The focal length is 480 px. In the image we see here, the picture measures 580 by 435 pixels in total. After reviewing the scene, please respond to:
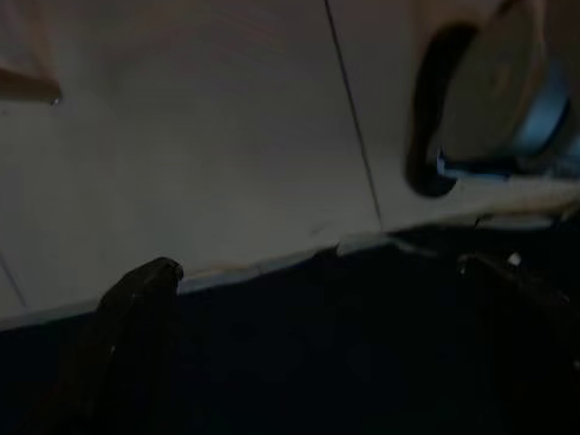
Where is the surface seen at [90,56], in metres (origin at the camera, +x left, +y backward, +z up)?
(0.246, -0.590, 0.199)

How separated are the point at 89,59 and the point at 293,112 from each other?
0.262 meters

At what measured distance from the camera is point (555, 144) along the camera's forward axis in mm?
246

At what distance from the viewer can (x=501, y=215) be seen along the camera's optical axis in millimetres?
610

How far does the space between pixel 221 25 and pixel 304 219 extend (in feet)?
0.848

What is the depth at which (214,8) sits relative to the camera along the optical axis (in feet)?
1.813

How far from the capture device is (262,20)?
1.807 feet

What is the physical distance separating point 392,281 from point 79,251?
44.3 centimetres

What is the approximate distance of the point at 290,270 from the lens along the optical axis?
0.668 meters

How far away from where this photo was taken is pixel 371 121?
577 mm

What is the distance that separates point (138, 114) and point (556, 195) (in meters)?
0.531

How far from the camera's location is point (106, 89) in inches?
23.69

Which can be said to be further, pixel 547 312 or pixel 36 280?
pixel 36 280

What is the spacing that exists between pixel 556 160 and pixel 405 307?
0.441m

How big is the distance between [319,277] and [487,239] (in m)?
0.225

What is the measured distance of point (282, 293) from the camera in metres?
0.679

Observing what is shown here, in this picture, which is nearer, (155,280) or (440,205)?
(155,280)

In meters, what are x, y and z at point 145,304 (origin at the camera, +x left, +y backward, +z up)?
(0.026, -0.086, -0.016)

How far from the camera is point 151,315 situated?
8.8cm

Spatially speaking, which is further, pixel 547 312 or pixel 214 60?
pixel 214 60

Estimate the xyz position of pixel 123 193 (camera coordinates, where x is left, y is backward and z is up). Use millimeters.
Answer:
(224, -649, 32)
